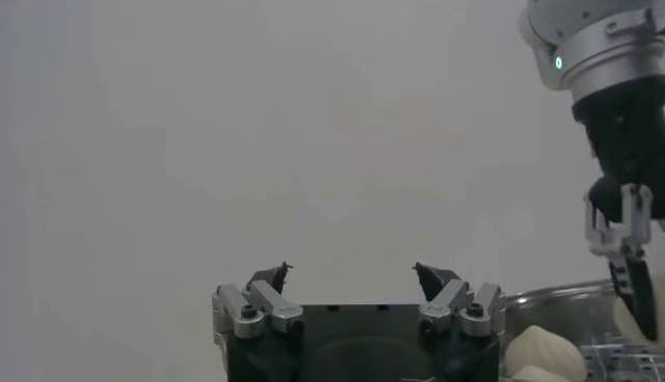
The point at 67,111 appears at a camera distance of 19.6 inches.
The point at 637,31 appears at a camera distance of 10.7 inches.
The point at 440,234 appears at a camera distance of 22.3 inches.
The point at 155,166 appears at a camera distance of 20.2 inches.
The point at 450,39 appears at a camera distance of 22.5 inches.
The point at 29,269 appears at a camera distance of 19.2 inches.
